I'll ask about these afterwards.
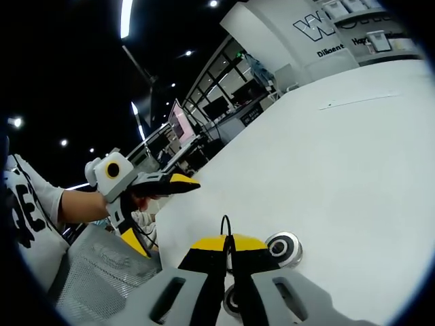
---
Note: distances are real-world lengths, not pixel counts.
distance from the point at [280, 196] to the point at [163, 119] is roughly 500 cm
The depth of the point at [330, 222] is 11 cm.
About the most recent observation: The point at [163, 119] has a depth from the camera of 441 cm.
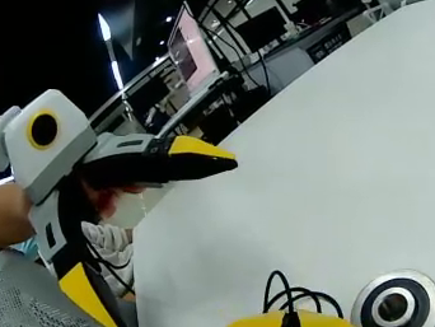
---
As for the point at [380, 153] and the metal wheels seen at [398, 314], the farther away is the point at [380, 153].
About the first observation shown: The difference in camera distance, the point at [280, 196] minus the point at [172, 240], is -9 cm.
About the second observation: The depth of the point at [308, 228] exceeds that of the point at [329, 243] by 3 cm.
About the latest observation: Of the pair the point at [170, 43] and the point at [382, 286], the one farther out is the point at [170, 43].
